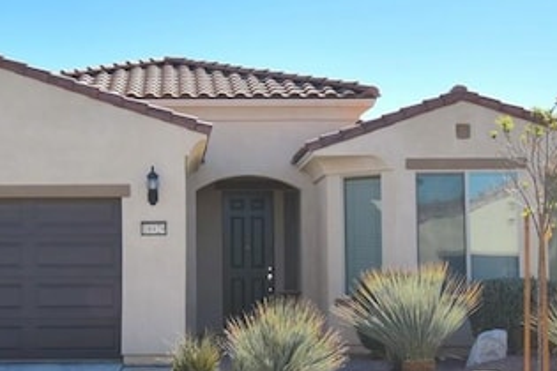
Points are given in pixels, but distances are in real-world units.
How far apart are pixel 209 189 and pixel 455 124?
454 centimetres

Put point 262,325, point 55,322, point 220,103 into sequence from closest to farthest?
point 262,325 → point 55,322 → point 220,103

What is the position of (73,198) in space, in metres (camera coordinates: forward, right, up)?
(12.81, -2.82, -0.18)

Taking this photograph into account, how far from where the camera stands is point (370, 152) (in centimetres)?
1408

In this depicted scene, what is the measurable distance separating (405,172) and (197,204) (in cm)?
403

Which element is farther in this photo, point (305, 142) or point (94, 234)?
point (305, 142)

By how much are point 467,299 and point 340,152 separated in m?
3.13

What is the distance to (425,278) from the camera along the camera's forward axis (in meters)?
11.9

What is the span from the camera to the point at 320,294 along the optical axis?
15.2 metres

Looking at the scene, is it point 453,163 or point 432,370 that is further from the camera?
point 453,163

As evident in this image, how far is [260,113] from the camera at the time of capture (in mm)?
16026

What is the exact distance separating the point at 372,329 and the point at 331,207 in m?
3.16

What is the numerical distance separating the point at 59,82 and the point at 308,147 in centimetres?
393

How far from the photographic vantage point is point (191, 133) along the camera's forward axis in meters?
13.0

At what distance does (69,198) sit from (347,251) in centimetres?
431

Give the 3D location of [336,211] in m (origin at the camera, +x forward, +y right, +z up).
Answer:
(14.50, 0.87, -0.39)

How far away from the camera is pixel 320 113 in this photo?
53.0 feet

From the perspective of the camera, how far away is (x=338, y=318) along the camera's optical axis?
553 inches

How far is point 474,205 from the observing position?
556 inches

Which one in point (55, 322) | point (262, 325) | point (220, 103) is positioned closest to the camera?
point (262, 325)

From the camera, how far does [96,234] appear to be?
42.0 ft

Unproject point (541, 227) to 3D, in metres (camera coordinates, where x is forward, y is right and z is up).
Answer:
(10.65, 2.85, -0.45)

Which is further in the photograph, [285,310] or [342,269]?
[342,269]
